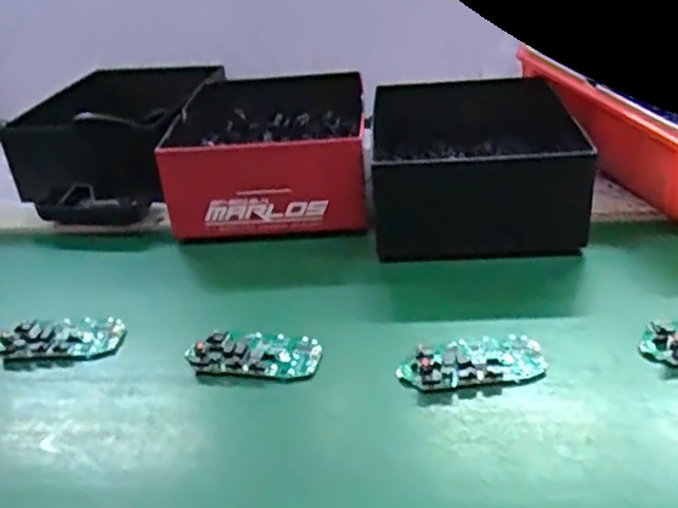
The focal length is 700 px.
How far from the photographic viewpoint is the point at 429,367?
475 mm

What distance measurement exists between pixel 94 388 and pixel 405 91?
0.461 meters

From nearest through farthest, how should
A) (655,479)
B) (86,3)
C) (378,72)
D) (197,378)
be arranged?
(655,479) → (197,378) → (86,3) → (378,72)

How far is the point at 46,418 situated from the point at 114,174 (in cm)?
29.9

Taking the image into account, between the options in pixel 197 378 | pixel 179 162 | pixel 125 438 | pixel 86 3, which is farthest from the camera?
pixel 86 3

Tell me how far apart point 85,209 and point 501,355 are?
0.441m

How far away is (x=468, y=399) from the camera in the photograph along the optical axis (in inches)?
18.28

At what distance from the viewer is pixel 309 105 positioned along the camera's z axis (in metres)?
0.820

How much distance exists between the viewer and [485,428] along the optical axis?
0.435m

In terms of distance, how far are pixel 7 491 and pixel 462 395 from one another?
0.291 metres

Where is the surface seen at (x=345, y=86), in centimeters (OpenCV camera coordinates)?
(0.8, -19.3, 81.0)

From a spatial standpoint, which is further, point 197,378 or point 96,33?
point 96,33

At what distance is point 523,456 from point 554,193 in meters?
0.243

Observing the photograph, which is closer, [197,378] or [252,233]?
[197,378]

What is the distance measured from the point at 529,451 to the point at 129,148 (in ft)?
1.567

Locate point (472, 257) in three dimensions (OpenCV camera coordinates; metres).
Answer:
(0.116, 0.003, 0.612)

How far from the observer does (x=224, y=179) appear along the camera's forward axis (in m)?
0.639

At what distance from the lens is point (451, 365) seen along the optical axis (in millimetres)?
477

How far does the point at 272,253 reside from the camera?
0.661 metres

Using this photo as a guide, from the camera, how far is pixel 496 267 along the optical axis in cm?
60.0

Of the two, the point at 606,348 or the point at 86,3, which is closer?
the point at 606,348

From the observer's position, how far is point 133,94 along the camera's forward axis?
857mm

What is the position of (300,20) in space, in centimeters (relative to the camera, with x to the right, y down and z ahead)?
(-7.0, -42.7, 127.8)
